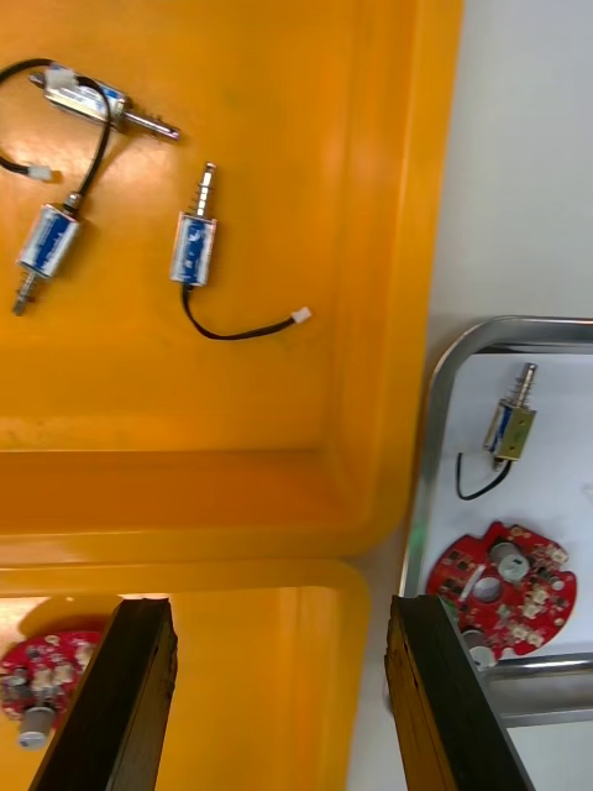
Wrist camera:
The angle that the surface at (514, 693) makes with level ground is 75°.
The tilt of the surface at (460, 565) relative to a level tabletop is 12°.
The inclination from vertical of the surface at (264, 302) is 89°.
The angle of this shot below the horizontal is 71°.
